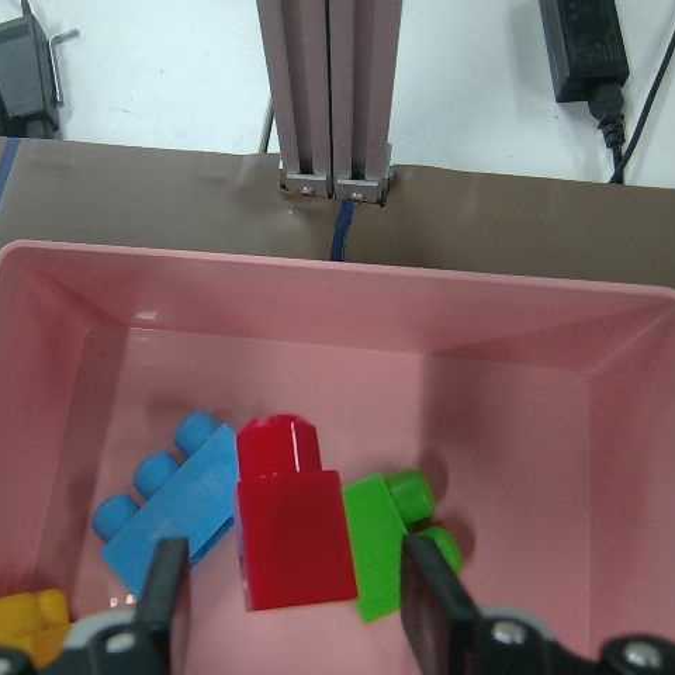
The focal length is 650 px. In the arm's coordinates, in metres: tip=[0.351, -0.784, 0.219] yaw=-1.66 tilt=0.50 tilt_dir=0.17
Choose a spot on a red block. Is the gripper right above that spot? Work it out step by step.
Red block: pixel (291, 519)
Spot straight below the gripper: (300, 574)
Gap right in the picture ≈ -0.001 m
Gap up in the picture ≈ 0.015 m
Picture right, in the arm's axes = (cos(yaw), sin(yaw)) = (cos(-1.66), sin(-1.66)) = (-0.089, -0.996)
Picture up, in the arm's axes = (-sin(yaw), cos(yaw)) = (0.996, -0.089)
Move = gap right · picture right + gap up · picture up = -0.001 · (-0.089, -0.996) + 0.015 · (0.996, -0.089) = (0.015, 0.000) m
New position = tip + move = (0.351, -0.784) + (0.015, 0.000) = (0.366, -0.784) m
Distance to move = √(0.015² + 0.000²) = 0.015 m
Lined up (within 0.02 m)? 0.015 < 0.02, so yes
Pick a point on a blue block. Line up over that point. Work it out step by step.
Blue block: pixel (191, 492)
Spot straight below the gripper: (300, 574)
Gap right in the picture ≈ -0.066 m
Gap up in the picture ≈ 0.045 m
Picture right, in the arm's axes = (cos(yaw), sin(yaw)) = (cos(-1.66), sin(-1.66)) = (-0.089, -0.996)
Picture up, in the arm's axes = (-sin(yaw), cos(yaw)) = (0.996, -0.089)
Move = gap right · picture right + gap up · picture up = -0.066 · (-0.089, -0.996) + 0.045 · (0.996, -0.089) = (0.051, 0.062) m
New position = tip + move = (0.351, -0.784) + (0.051, 0.062) = (0.402, -0.722) m
Distance to move = √(0.051² + 0.062²) = 0.080 m
Lined up before the move (within 0.02 m)? 0.080 ≥ 0.02, so no
